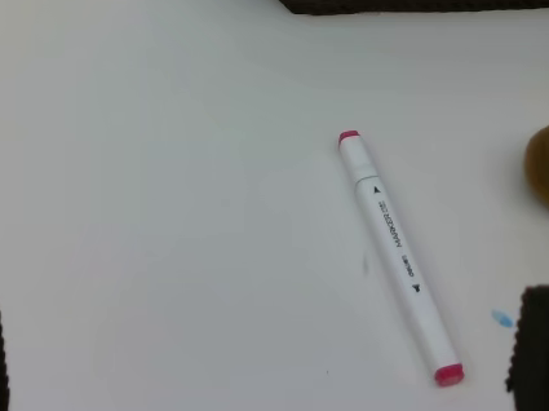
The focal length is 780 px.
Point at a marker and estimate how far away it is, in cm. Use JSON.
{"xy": [412, 291], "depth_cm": 39.2}
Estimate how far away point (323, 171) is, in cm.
45.9
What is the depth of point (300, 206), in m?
0.442
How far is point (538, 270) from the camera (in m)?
0.414
